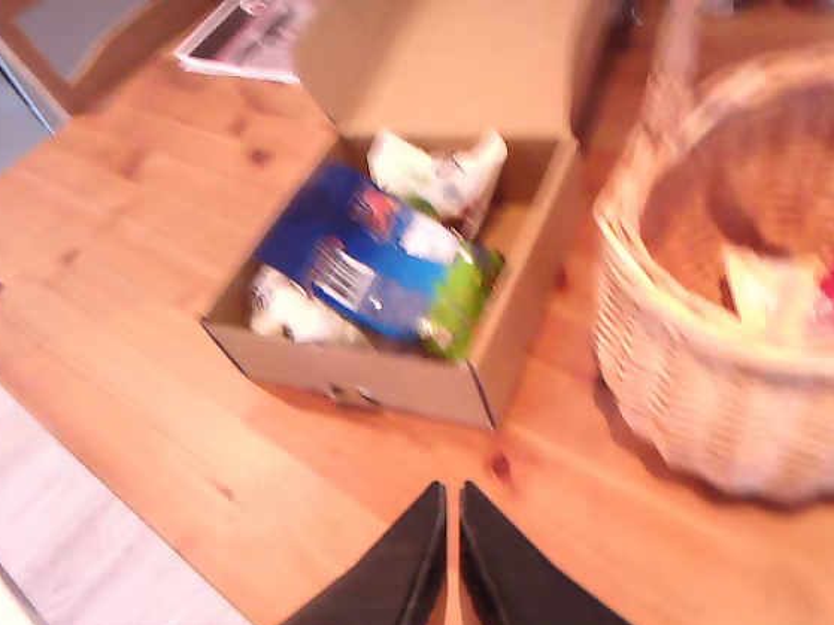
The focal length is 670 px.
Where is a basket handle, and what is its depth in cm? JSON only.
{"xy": [672, 85], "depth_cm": 32.4}
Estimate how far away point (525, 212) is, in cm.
51.7
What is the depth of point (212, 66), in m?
0.82
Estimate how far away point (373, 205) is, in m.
0.46
